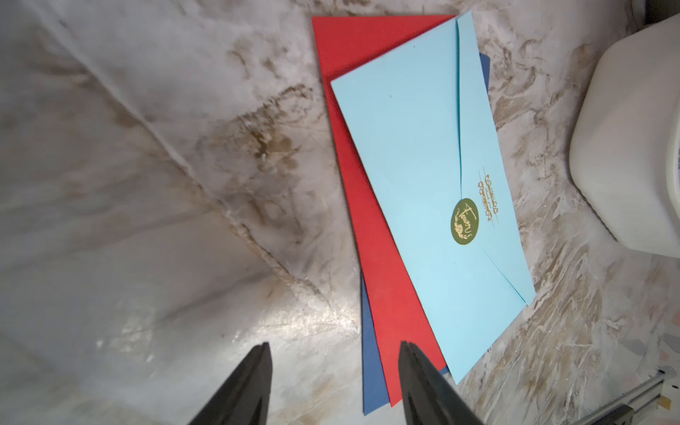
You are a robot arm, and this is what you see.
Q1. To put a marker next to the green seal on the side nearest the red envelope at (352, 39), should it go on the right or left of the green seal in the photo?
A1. Left

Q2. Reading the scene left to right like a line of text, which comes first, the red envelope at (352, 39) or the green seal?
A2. The red envelope

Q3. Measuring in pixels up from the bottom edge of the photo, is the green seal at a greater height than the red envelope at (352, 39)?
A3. No

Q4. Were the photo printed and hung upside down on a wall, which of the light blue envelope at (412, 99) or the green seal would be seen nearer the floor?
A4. The light blue envelope

